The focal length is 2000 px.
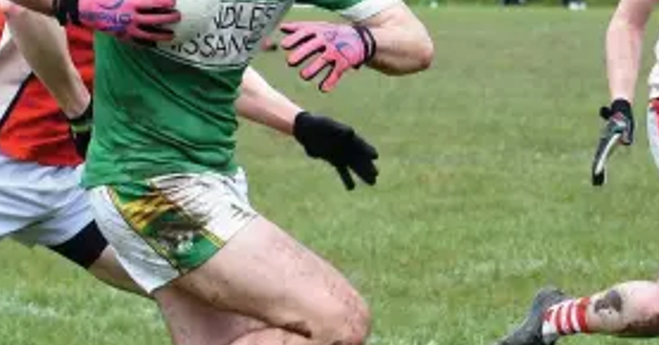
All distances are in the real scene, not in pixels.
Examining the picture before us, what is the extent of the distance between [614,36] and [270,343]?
249cm

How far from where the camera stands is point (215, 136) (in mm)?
4978

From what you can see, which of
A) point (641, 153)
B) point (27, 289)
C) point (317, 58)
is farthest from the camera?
point (641, 153)

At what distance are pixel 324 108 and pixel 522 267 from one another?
9.59 m

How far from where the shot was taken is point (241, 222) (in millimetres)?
4888

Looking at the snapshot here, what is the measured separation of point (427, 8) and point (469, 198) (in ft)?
117

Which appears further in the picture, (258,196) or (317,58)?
(258,196)

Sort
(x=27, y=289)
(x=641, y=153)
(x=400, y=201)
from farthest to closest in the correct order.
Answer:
(x=641, y=153), (x=400, y=201), (x=27, y=289)

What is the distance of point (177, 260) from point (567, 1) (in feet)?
146

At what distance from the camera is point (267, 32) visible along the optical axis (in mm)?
5058

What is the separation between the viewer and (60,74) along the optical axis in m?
5.41

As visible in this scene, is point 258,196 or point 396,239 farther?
point 258,196

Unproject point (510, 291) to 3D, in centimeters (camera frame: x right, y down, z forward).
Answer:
(87, 58, 968)

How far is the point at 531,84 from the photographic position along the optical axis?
73.6ft

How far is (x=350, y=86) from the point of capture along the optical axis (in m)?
22.5

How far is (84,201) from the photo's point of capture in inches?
229

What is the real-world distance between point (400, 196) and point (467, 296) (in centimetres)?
365

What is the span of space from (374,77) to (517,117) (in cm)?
619

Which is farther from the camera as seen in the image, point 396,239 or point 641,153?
point 641,153

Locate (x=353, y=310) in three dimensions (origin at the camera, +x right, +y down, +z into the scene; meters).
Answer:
(0.06, 0.34, 4.88)

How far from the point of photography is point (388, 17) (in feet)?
16.5

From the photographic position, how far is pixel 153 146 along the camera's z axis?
4.91 m

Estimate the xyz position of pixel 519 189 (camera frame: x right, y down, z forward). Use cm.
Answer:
(128, 11, 1348)
